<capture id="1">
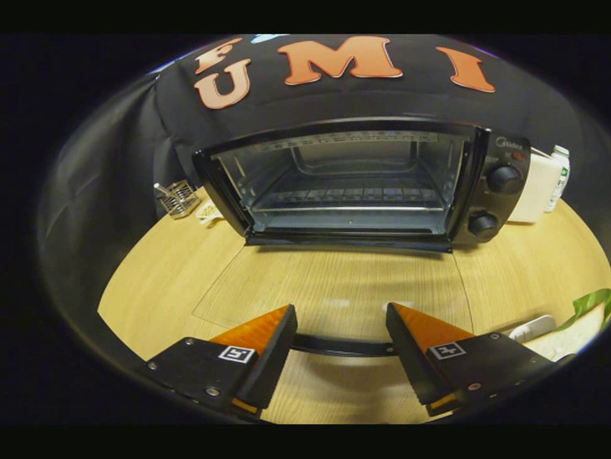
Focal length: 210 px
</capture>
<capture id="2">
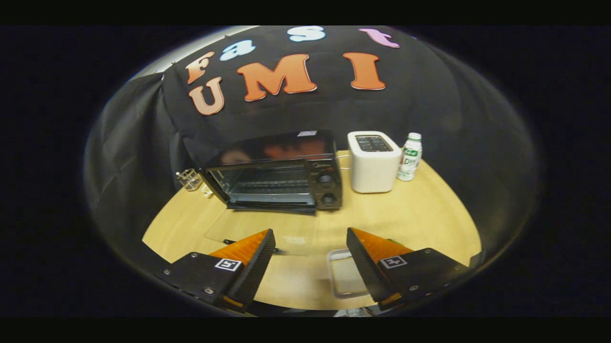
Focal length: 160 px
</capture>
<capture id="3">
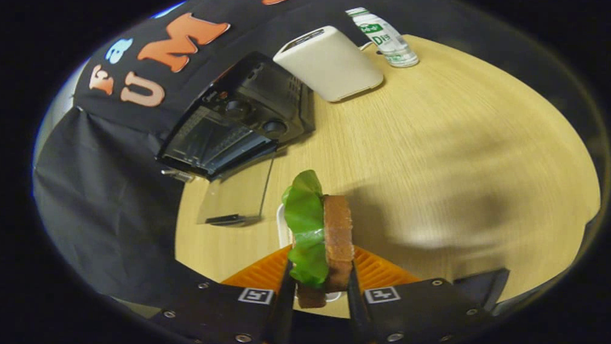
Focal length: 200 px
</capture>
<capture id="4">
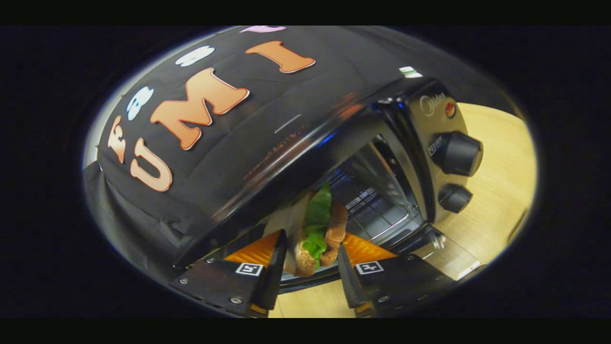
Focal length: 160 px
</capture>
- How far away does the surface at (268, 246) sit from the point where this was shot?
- approx. 105 millimeters
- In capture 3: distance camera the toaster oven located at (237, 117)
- approx. 266 millimeters
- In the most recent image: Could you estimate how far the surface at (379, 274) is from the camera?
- approx. 57 millimeters
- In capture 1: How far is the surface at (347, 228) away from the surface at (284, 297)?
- approx. 132 millimeters
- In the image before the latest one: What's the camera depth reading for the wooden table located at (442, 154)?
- approx. 175 millimeters
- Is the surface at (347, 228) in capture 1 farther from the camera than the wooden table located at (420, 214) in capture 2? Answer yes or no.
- no
